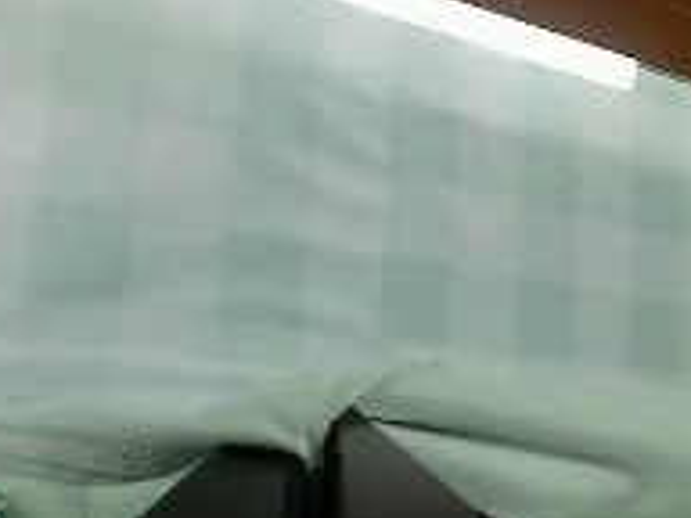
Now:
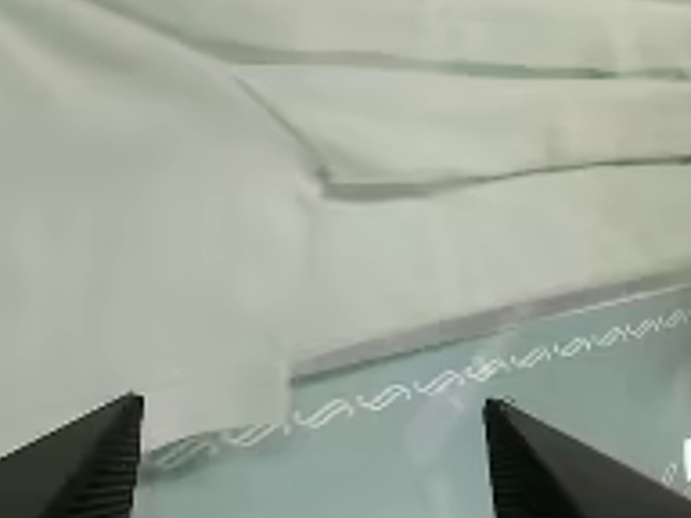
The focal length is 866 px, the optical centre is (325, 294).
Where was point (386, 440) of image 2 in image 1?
out of view
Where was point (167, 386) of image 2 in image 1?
out of view
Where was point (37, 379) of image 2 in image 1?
out of view
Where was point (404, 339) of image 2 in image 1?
out of view
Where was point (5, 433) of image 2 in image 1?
out of view
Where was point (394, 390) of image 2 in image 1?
out of view
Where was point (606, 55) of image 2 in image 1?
out of view
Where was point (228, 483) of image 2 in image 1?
out of view
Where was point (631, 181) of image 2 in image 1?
out of view
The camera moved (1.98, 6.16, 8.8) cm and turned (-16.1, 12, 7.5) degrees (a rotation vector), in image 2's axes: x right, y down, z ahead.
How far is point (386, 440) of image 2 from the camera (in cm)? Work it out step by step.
In image 1: out of view, so can't triangulate
Depth by eye ≈ 39.8 cm
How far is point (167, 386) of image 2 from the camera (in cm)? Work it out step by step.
In image 1: out of view, so can't triangulate
Depth by eye ≈ 32.7 cm
